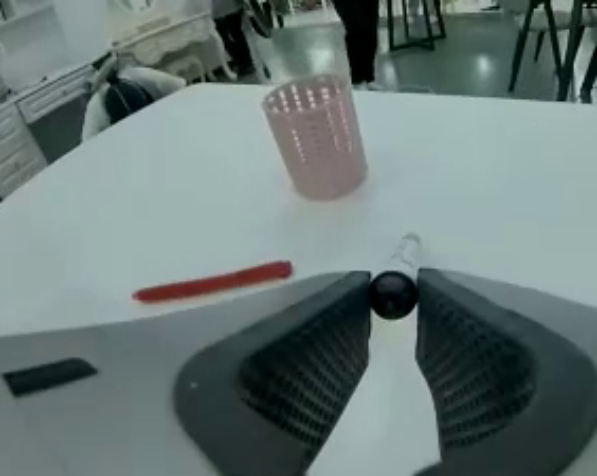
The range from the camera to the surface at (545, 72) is 62.0 in.
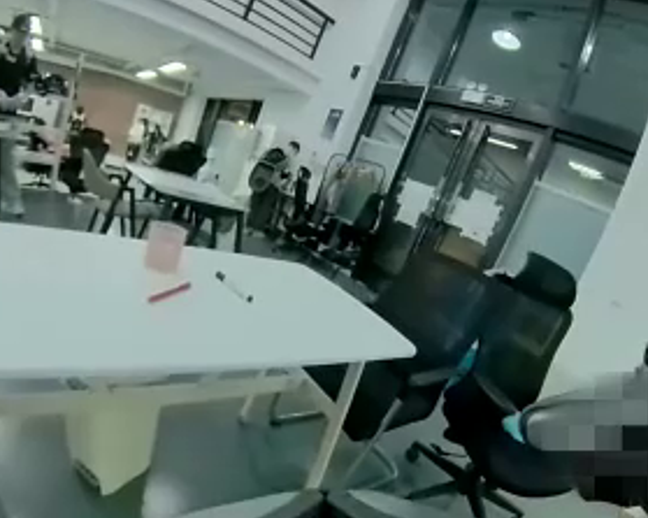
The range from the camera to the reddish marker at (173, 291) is 27.3 in.
